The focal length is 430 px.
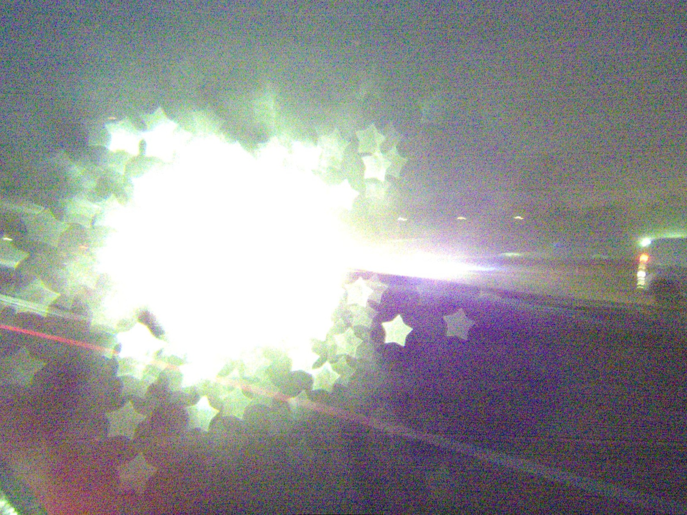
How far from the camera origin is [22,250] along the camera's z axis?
46.7 meters

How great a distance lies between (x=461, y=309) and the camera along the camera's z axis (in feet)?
33.6

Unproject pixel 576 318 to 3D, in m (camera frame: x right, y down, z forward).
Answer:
(4.15, 1.05, 7.66)

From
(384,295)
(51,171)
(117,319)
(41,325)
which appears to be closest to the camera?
(41,325)

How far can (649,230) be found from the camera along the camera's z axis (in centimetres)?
1180

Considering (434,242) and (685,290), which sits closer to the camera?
(685,290)

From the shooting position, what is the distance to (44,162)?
46880mm

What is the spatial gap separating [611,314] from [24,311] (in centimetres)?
1290

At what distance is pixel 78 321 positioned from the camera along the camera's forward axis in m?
9.19

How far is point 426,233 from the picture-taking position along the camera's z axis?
66.1 metres

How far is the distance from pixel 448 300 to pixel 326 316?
359 centimetres

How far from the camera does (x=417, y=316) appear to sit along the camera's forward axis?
8696 millimetres

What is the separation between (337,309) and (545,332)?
14.8 feet

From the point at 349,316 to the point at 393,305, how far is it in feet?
8.63

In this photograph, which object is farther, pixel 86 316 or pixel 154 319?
pixel 154 319

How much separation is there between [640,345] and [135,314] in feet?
33.5

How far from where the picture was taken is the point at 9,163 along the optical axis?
4541 centimetres

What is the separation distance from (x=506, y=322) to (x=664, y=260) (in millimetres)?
5787

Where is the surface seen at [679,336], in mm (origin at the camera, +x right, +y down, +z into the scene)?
(4841, 1109, 6228)

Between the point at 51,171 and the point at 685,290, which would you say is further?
the point at 51,171

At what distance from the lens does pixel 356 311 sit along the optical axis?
31.7 ft

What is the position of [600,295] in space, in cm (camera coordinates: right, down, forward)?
(767, 110, 1283)

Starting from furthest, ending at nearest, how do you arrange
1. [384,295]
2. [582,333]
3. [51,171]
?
[51,171] → [384,295] → [582,333]
